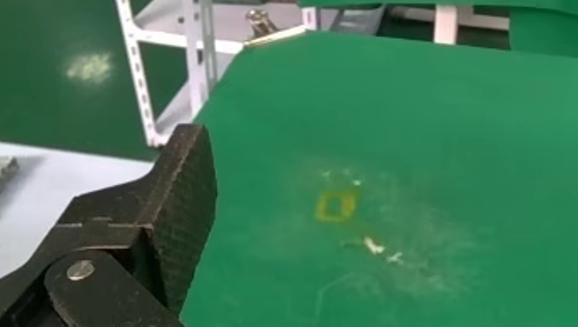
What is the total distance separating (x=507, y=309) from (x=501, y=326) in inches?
0.59

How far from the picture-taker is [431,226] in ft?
1.880

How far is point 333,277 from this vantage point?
0.535 metres

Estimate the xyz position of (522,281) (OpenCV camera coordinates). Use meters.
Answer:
(0.170, 0.086, 0.522)

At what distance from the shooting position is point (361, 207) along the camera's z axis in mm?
596

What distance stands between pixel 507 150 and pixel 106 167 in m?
0.423

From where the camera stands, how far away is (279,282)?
1.749 feet

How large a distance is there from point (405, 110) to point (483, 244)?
19.8cm

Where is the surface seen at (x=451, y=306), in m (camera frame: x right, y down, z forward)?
(0.115, 0.100, 0.508)

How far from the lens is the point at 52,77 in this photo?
2.382 metres

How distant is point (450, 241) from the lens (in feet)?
1.831

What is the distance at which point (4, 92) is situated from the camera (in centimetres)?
232.3

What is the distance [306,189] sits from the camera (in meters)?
0.618

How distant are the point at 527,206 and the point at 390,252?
0.428ft

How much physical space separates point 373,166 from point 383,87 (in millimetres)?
137

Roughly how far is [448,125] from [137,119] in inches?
64.07

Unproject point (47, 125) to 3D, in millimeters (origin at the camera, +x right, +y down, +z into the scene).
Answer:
(-679, -113, 2187)

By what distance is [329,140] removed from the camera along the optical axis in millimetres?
671
